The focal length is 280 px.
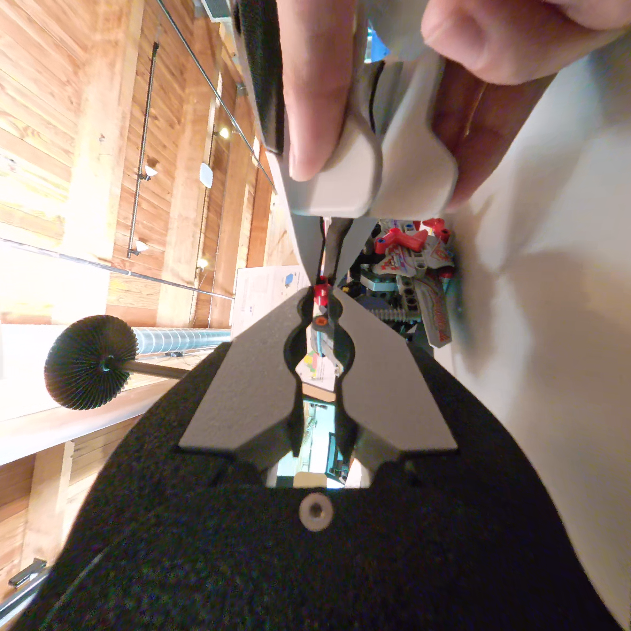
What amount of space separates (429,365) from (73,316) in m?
3.192

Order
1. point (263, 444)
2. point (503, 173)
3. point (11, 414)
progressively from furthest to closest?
point (11, 414)
point (503, 173)
point (263, 444)

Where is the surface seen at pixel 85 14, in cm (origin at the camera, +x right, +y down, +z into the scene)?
(-200.3, -262.1, 251.4)

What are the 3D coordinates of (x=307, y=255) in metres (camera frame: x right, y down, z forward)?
(-0.004, -0.029, 0.139)

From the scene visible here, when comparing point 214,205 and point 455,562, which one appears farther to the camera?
point 214,205

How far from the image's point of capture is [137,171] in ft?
10.458

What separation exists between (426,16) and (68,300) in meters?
3.240

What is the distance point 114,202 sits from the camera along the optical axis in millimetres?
2533

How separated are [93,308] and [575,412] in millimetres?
3128

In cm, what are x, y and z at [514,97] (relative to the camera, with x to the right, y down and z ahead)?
(6.3, -6.9, 8.9)

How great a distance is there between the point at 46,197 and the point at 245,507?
3.331 metres

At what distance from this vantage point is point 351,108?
0.089m

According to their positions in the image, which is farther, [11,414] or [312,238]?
[11,414]

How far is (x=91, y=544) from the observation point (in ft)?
0.160

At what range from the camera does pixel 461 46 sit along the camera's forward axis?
0.067 meters

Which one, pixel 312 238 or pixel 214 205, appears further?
pixel 214 205

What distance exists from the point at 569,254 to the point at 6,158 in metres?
3.263

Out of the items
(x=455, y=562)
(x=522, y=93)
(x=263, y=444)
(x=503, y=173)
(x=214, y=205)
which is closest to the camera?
(x=455, y=562)

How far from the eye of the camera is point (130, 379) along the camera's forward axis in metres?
2.676

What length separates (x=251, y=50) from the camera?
3.60 inches

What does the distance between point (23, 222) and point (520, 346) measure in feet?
10.599

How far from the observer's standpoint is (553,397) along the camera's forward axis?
0.261ft

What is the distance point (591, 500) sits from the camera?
0.063 m
